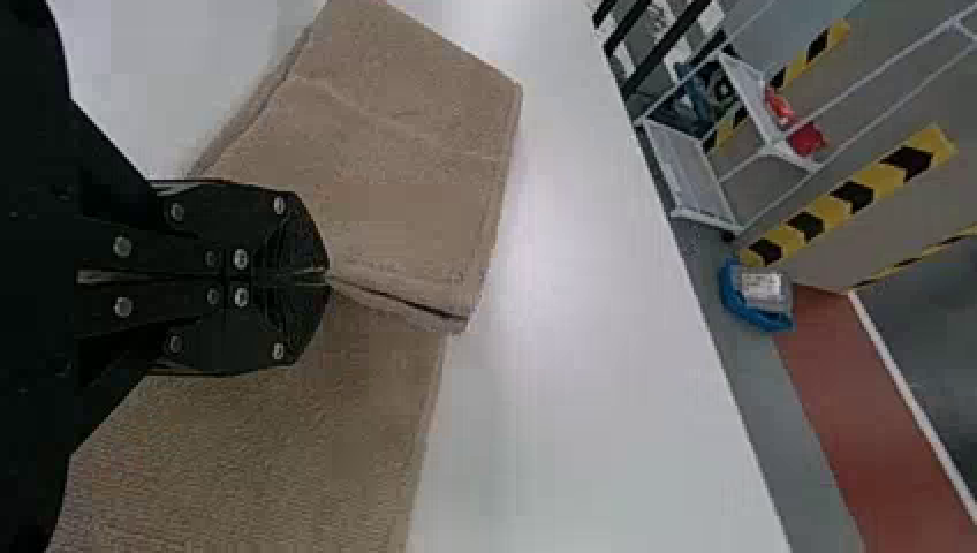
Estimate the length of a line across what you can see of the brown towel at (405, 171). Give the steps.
Real span ≈ 18.3 cm
Edges: (269, 80), (495, 231)
Apparent span = sqrt((495 - 269)^2 + (231 - 80)^2) = 272 px
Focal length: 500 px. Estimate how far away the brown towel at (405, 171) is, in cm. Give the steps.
Distance = focal length * real span / apparent span = 500 * 18.3 / 272 = 33.6 cm
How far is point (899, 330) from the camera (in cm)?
269.0
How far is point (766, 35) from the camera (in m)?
2.326
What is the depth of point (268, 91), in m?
0.328
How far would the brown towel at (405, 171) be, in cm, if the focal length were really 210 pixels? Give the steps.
Distance = focal length * real span / apparent span = 210 * 18.3 / 272 = 14.1 cm
